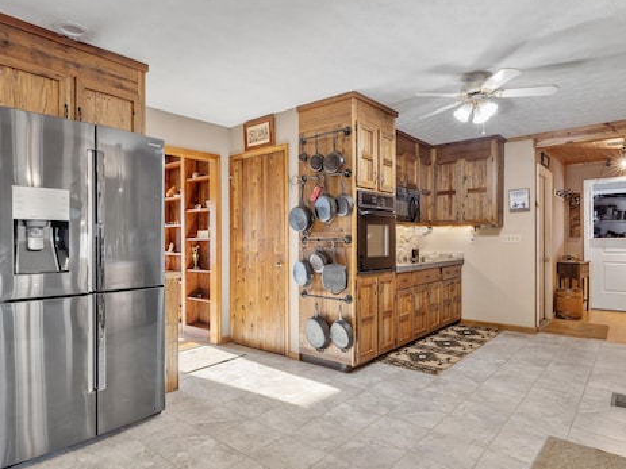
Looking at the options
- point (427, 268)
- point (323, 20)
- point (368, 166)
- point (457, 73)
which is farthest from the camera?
point (427, 268)

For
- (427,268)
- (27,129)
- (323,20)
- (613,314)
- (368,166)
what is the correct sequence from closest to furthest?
1. (27,129)
2. (323,20)
3. (368,166)
4. (427,268)
5. (613,314)

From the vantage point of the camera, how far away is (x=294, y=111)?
14.0 feet

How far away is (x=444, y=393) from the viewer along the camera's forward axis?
11.0ft

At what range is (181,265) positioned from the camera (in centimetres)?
535

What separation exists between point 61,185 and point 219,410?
187cm

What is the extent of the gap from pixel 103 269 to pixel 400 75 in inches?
106

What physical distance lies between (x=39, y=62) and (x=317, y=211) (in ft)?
8.10

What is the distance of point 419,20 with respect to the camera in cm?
260

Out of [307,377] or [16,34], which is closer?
[16,34]

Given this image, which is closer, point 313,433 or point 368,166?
point 313,433

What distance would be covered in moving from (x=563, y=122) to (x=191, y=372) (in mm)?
4899

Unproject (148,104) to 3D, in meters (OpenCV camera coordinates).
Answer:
(-1.62, -1.27, 3.94)

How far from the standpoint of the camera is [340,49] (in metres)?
2.94

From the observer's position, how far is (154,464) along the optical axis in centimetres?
220

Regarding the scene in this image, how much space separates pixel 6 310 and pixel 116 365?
0.74 meters

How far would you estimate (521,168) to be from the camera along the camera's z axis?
18.7ft

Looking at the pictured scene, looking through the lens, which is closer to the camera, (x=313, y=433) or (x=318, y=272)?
(x=313, y=433)

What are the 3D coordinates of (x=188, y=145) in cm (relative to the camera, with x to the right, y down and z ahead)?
(-137, -98, 444)

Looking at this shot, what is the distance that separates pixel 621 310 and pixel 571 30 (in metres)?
6.16

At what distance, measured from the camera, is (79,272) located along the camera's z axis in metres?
2.32

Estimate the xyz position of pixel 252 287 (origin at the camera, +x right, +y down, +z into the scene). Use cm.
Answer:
(-71, 61, 463)

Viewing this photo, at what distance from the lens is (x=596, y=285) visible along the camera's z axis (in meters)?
7.43
